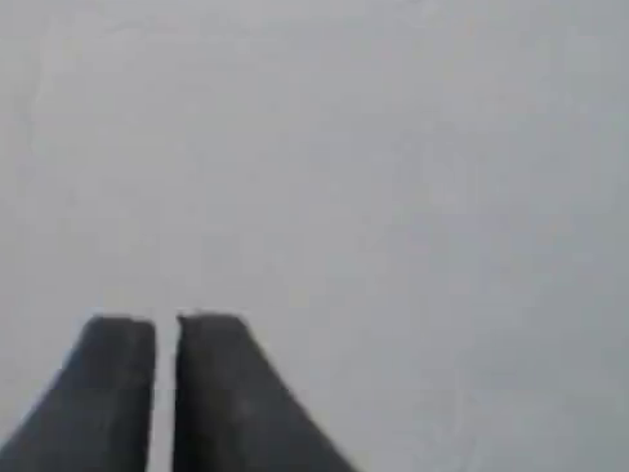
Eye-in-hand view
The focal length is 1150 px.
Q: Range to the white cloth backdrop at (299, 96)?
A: Roughly 49.3 centimeters.
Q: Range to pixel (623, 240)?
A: Roughly 47.8 centimeters.
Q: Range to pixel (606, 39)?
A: Roughly 51.5 centimeters.
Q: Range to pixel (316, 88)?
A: Roughly 49.5 centimeters.
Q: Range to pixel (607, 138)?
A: Roughly 49.6 centimeters.
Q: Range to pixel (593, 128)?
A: Roughly 49.7 centimeters.
